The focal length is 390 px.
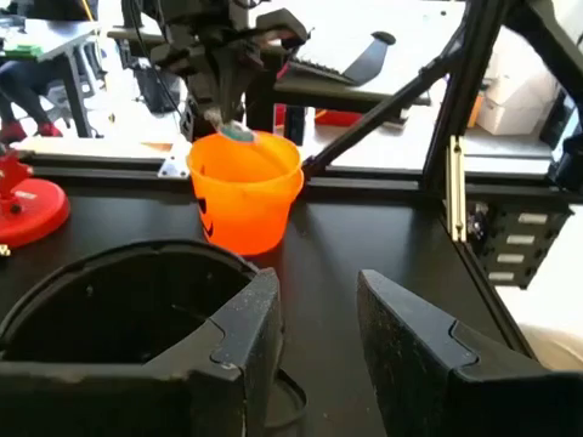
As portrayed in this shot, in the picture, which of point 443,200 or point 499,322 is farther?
point 443,200

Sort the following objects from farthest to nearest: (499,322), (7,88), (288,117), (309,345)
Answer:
(7,88), (288,117), (499,322), (309,345)

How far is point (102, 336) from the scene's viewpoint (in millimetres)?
311

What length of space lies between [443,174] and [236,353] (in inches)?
24.15

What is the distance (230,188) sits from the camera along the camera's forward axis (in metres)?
0.434

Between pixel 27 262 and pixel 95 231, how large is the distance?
90mm

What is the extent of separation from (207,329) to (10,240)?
53.0 centimetres

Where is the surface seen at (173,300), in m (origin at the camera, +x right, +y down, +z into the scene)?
(-0.104, 0.072, 0.338)

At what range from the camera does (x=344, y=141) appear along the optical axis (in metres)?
0.590

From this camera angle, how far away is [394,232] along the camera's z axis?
57.0 centimetres

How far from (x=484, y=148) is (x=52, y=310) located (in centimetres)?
306.1

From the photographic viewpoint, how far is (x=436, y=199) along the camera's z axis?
2.096ft

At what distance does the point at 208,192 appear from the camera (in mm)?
453

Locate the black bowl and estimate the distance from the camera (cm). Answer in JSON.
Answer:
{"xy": [122, 302], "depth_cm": 31.5}

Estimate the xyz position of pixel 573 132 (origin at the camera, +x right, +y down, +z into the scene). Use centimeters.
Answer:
(43.8, -13.3, 63.1)

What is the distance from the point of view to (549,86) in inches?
114.41

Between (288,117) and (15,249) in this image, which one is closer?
(15,249)

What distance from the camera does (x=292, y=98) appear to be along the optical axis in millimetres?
931
